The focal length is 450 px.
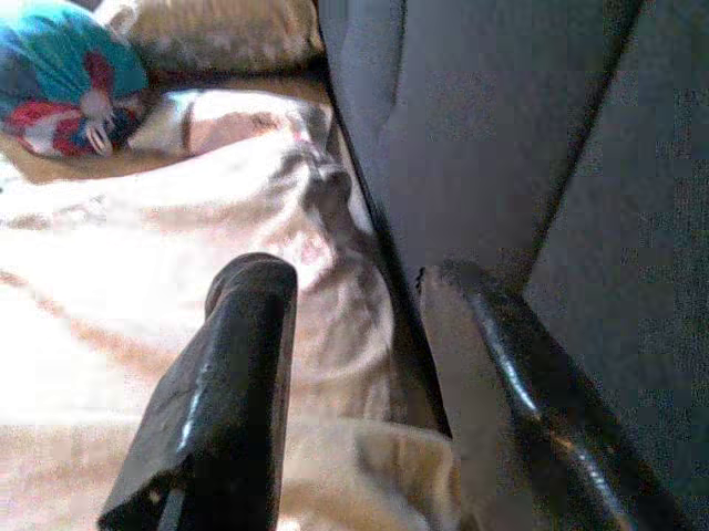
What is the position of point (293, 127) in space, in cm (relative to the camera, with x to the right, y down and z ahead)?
(-9.2, -19.9, 67.1)

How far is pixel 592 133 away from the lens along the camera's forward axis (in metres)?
0.157

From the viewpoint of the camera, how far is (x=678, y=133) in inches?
4.79

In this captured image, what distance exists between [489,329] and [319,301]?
0.840ft

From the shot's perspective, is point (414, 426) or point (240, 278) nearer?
point (240, 278)

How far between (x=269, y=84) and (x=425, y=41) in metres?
0.570

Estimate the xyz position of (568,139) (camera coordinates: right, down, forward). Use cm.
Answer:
(8.3, -4.6, 17.0)

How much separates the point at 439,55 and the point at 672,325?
8.45 inches

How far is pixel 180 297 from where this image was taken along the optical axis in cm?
33.1

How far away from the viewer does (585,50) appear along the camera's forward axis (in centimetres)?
15.4

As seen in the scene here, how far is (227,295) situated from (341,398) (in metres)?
0.213

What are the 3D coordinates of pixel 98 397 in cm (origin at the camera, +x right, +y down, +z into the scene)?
(-15.2, 8.3, 26.1)

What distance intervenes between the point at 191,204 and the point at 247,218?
0.064m

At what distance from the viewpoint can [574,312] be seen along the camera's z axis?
179 mm

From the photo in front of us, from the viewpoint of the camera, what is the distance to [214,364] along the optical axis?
0.198ft

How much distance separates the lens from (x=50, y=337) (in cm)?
29.7

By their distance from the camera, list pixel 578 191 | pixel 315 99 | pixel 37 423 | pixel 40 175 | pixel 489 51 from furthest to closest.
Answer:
1. pixel 315 99
2. pixel 40 175
3. pixel 37 423
4. pixel 489 51
5. pixel 578 191

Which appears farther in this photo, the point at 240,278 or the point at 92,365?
the point at 92,365

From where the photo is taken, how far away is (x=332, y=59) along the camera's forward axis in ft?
2.333

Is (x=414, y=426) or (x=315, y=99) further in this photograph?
(x=315, y=99)

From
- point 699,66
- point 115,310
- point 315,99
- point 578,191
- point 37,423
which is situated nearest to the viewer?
point 699,66

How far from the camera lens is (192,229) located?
38.3 cm

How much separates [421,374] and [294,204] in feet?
0.587
